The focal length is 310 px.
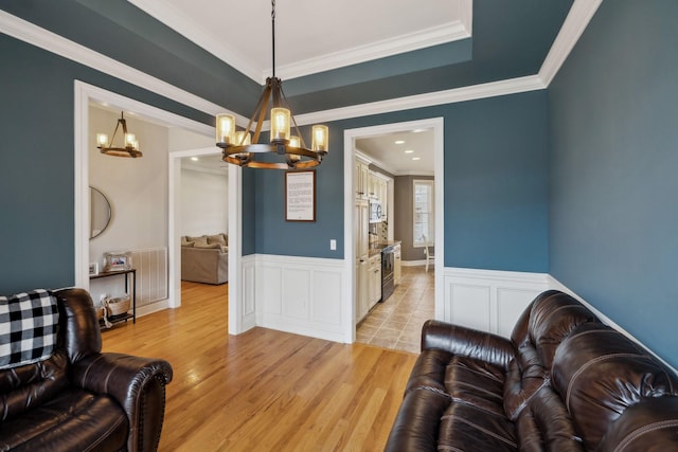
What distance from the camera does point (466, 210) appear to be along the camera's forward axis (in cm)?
296

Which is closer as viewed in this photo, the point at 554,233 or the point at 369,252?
the point at 554,233

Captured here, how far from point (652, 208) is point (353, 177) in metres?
2.59

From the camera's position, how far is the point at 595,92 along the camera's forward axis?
5.59ft

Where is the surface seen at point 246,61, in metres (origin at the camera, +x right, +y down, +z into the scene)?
(-0.87, -1.55, 2.88)

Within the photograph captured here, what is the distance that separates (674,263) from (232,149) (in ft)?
6.67

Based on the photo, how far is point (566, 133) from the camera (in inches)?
85.9

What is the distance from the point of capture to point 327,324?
364cm

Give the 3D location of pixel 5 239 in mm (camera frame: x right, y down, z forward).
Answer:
(-2093, 87, 1921)

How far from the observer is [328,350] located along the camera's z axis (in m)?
3.32

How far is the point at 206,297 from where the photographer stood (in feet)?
17.7

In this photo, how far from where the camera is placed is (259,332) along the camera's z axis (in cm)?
380

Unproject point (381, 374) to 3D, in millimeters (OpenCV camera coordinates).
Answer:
(398, 1377, 2838)

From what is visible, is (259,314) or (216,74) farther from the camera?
(259,314)

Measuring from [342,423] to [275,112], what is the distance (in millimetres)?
2102

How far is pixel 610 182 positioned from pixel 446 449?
4.91 feet

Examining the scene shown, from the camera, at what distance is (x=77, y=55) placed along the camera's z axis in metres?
2.20

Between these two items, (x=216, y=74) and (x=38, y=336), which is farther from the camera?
(x=216, y=74)

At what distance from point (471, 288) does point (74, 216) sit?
132 inches

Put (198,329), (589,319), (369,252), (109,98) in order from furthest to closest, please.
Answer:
(369,252) > (198,329) > (109,98) > (589,319)

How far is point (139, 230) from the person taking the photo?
4.47 metres

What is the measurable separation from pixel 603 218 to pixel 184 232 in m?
8.34

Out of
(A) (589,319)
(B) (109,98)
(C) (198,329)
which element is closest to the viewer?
(A) (589,319)
